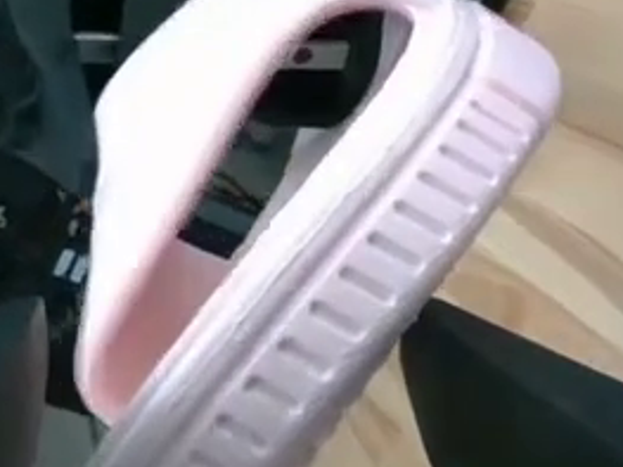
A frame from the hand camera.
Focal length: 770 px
Query: Tell me the distance from the camera to pixel (609, 214). Reply in plain English.
Result: The range from the camera to pixel (609, 214) is 49.9 centimetres.
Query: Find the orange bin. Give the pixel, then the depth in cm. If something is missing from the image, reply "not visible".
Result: not visible
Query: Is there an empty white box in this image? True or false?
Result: False
